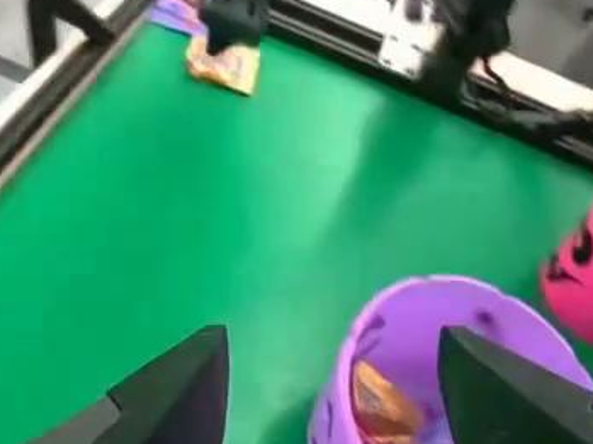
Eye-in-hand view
Would moving the gripper 500 mm in its pointing direction leave it still before the purple bucket at pixel (432, 303)? (Y/N)
Answer: N.
how far left-right is the purple bucket at pixel (432, 303) relative to the hand
Answer: Right: 87 mm.
